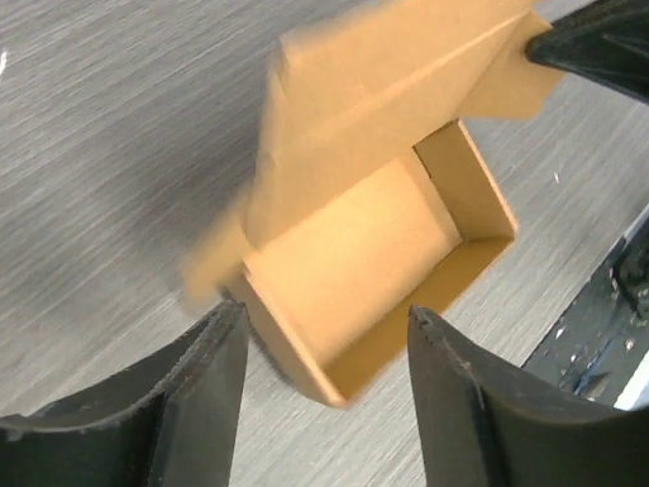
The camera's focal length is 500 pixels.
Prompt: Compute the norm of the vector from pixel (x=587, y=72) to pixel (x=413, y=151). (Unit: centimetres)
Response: Around 13.3 cm.

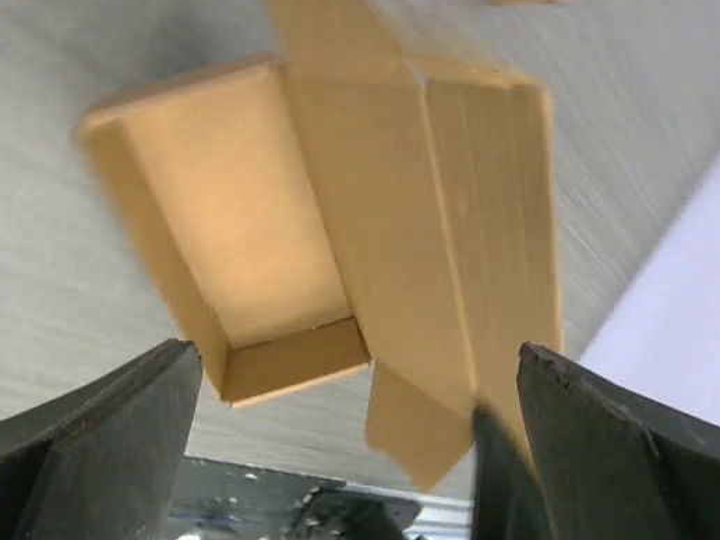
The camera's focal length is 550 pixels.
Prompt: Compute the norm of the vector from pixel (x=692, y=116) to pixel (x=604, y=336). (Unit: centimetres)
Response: Around 31.4 cm.

